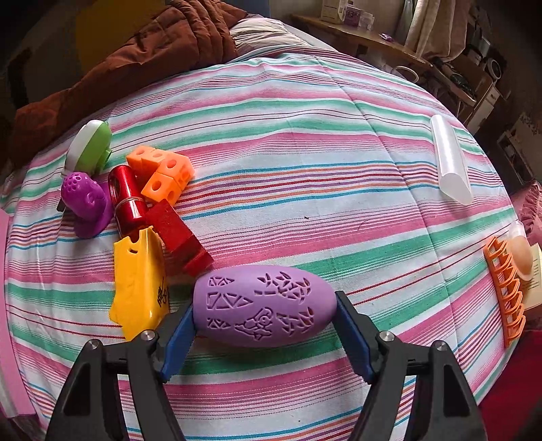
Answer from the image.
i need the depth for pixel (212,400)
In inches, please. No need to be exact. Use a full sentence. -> The camera sees pixel (212,400) at a depth of 4 inches.
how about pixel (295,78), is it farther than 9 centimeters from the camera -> yes
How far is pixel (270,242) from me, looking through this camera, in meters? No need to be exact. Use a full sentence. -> The depth of pixel (270,242) is 0.13 meters.
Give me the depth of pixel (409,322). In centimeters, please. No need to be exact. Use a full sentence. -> The camera sees pixel (409,322) at a depth of 11 centimeters.
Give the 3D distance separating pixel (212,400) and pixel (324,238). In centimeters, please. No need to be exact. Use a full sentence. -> As the crow flies, pixel (212,400) to pixel (324,238) is 12 centimeters.
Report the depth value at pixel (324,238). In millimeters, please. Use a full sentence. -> Measured from the camera, pixel (324,238) is 135 millimeters away.
